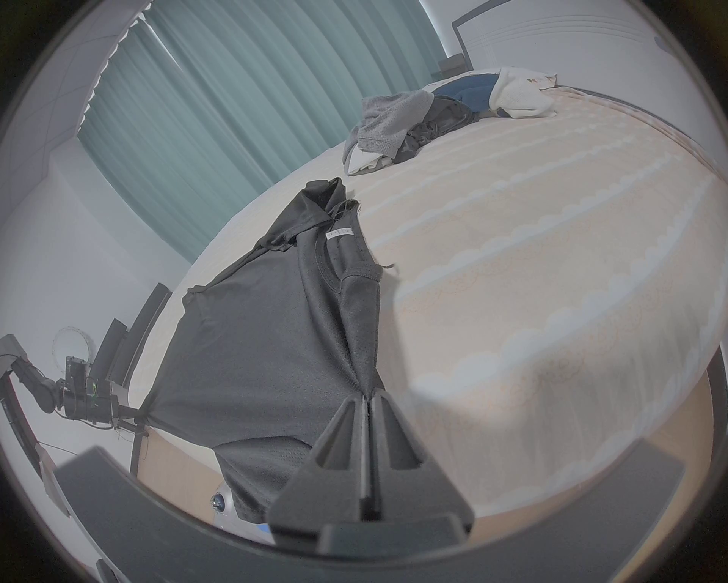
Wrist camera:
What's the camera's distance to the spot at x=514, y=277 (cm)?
11.2 cm.

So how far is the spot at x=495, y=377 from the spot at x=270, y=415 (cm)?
15.5 cm.

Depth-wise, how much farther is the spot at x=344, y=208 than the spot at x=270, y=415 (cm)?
15.2 cm.

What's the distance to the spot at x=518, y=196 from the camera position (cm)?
15.1 cm.

